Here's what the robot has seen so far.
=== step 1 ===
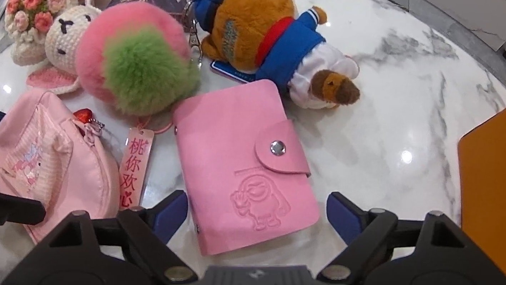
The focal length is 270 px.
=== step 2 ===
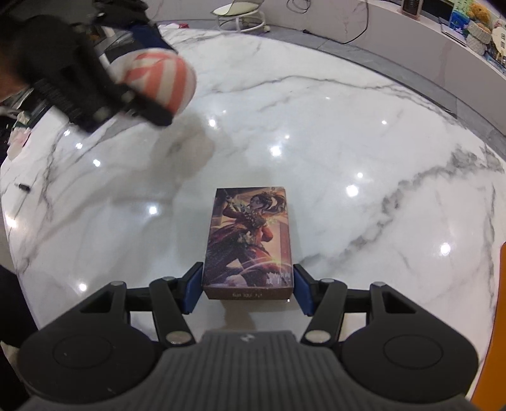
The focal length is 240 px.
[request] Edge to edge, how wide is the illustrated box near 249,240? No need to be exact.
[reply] Something like 48 millimeters.
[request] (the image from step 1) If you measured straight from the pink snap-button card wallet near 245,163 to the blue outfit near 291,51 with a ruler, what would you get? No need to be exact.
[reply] Looks like 76 millimeters.
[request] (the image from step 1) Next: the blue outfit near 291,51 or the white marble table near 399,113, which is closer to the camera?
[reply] The blue outfit, by the look of it.
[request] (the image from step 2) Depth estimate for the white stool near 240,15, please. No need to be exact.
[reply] It's roughly 955 millimeters from the lens.
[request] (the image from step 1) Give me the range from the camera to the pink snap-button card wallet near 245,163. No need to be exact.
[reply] It's 161 millimeters away.
